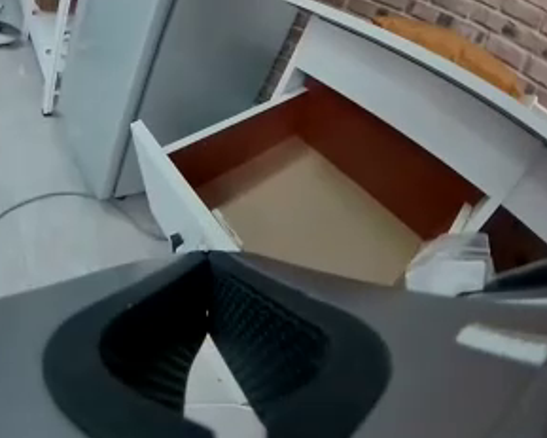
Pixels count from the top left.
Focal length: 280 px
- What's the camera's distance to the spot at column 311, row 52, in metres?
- 0.355 metres
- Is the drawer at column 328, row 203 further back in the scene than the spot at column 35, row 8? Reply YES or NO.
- NO
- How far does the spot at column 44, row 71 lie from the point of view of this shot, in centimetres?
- 82.2 centimetres
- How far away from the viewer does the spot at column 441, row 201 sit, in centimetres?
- 37.6 centimetres
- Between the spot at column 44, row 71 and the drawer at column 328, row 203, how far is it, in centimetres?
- 121.3 centimetres
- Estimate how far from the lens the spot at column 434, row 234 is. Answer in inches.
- 16.2 inches
